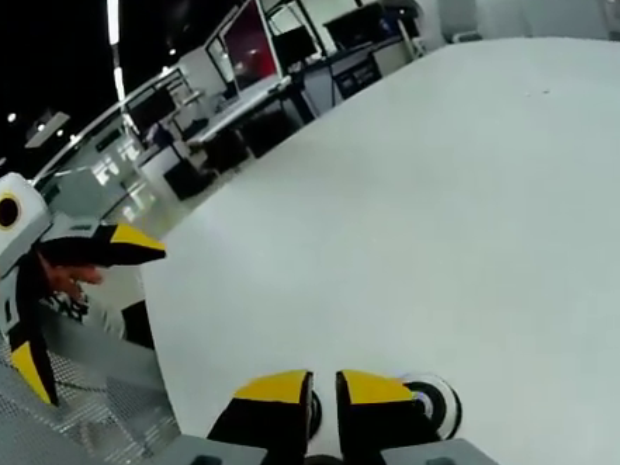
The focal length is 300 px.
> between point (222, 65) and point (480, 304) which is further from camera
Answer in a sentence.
That's point (222, 65).
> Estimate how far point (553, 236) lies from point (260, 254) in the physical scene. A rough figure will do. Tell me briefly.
About 27 centimeters, straight-line.
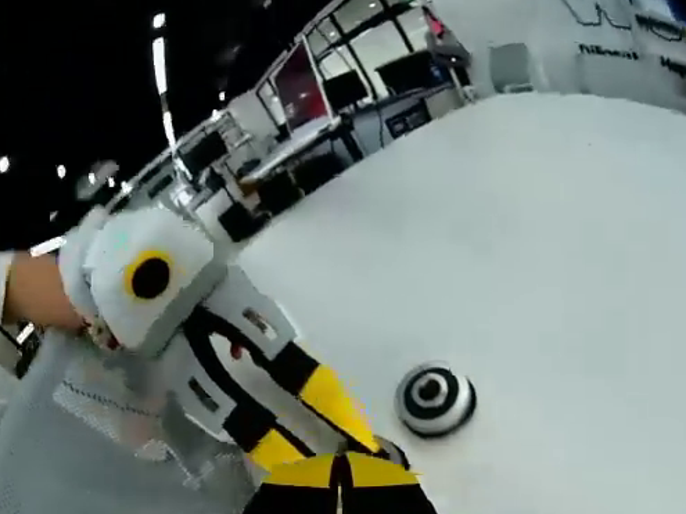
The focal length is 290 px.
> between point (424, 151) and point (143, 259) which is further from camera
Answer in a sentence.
That's point (424, 151).
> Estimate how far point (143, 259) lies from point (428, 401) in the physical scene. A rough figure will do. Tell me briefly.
About 16 centimeters, straight-line.
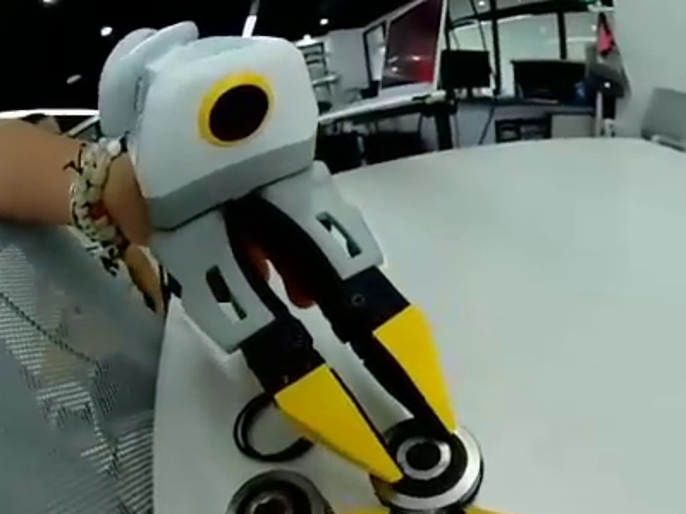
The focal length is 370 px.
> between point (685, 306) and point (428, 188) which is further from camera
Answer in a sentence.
That's point (428, 188).
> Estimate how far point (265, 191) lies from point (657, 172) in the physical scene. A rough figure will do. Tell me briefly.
About 67 centimeters, straight-line.
